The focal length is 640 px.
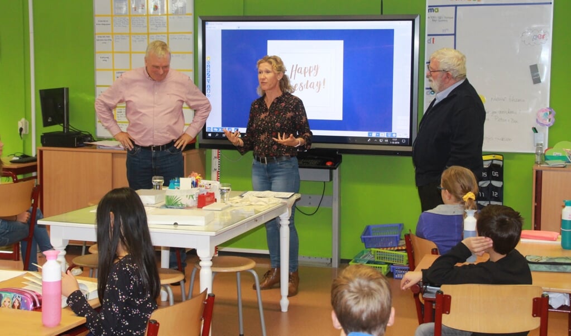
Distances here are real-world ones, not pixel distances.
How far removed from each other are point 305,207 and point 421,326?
2911 millimetres

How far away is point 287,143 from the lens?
13.4ft

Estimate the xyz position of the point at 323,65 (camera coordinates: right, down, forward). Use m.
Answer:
(0.30, -0.82, 5.08)

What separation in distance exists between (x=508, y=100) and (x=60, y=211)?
376 centimetres

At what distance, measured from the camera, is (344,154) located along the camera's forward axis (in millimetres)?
5352

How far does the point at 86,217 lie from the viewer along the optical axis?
3107 millimetres

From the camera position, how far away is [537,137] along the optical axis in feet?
15.9

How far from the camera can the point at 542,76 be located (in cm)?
482

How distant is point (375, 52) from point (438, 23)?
1.77ft

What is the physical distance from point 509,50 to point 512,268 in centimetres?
285

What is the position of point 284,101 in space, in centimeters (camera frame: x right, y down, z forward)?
(-1, -45, 433)

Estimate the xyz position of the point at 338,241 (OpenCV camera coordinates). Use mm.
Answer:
(441, 610, 5281)

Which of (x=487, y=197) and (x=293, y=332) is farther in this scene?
(x=487, y=197)

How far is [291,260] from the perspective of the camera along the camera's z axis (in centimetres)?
450

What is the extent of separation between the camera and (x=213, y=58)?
523 cm

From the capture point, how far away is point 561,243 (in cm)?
303

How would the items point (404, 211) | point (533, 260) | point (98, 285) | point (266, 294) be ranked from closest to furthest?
1. point (98, 285)
2. point (533, 260)
3. point (266, 294)
4. point (404, 211)

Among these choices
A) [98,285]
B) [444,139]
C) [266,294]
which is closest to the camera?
[98,285]

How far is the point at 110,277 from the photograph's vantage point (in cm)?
216

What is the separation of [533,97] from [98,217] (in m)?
3.69

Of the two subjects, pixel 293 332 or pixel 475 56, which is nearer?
pixel 293 332

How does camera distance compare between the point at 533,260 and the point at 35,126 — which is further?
the point at 35,126

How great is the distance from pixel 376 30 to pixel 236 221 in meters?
2.44
